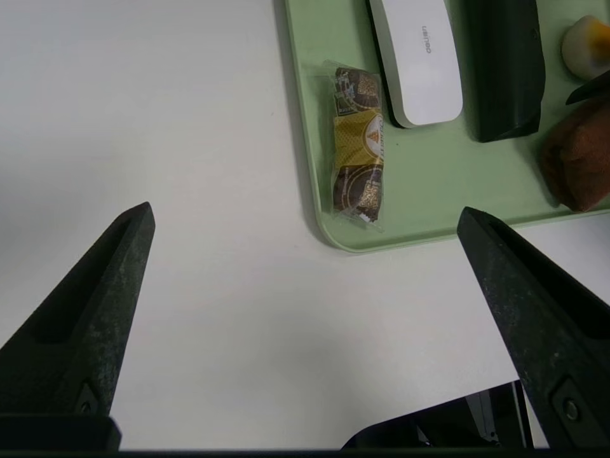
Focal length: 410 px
Give an estimate of the distance between pixel x=53, y=107 and the bun located at x=594, y=45.
47.8 cm.
Give an estimate of the distance between pixel x=319, y=201 and pixel x=370, y=119.
7.1 cm.
Give an estimate of the distance between pixel x=150, y=292 and pixel x=559, y=397.
25.2 cm.
Give an estimate of the distance between pixel x=475, y=91 and pixel x=267, y=395.
32.5 cm.
Which is closer: pixel x=475, y=91, pixel x=267, y=395?
Pixel x=267, y=395.
